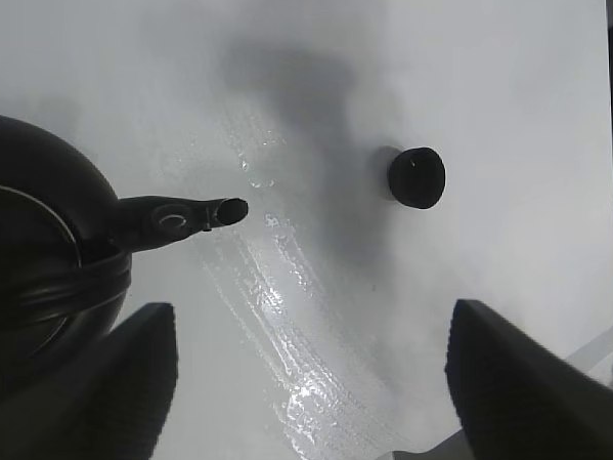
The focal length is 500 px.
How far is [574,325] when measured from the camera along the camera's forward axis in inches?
24.74

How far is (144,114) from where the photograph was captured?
317mm

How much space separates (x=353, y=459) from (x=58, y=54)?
37.5 centimetres

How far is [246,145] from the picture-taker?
14.12 inches

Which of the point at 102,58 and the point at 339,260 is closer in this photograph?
the point at 102,58

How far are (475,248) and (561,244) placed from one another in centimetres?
15.8

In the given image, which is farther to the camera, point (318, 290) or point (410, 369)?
point (410, 369)

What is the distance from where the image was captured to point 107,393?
0.085 metres

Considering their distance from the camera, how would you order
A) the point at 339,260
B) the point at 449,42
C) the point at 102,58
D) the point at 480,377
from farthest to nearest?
1. the point at 449,42
2. the point at 339,260
3. the point at 102,58
4. the point at 480,377

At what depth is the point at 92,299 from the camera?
18.6 centimetres

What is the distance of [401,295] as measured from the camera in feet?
1.500

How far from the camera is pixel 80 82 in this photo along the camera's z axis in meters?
0.295

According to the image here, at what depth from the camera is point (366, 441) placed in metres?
0.445

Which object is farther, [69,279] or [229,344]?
[229,344]

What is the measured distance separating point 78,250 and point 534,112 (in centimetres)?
50.3

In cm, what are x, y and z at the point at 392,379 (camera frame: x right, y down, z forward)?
(7.6, 13.2, 45.8)

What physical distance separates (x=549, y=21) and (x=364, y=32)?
27.7cm

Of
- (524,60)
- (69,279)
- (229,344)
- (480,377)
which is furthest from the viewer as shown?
(524,60)

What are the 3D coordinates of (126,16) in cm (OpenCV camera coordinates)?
(-11.0, -13.0, 30.6)

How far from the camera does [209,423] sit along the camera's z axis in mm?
360

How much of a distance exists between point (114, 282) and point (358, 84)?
0.931ft

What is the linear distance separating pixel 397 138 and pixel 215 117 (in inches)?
6.80

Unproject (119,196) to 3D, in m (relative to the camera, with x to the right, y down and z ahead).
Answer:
(-0.115, -0.021, 0.313)
